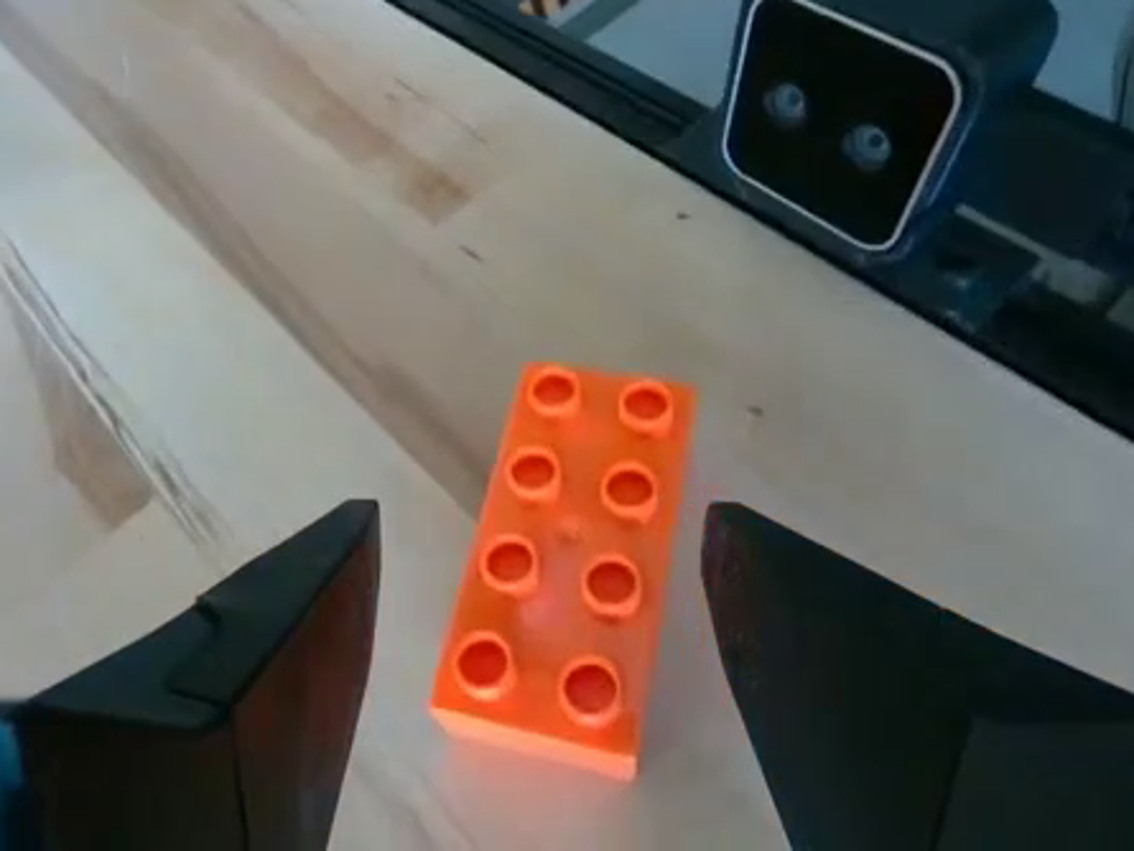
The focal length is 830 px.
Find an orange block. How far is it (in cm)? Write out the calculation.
Location: (569, 566)
Endpoints: (471, 551), (662, 583)
Span in the image = √((662 - 471)² + (583 - 551)²) = 194 px
Physical span ≈ 3.0 cm
Depth = focal length · physical span / span in the image = 830 · 3.0 / 194 = 12.8 cm
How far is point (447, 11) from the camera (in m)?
0.249
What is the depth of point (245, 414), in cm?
18.3
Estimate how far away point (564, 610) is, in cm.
12.5
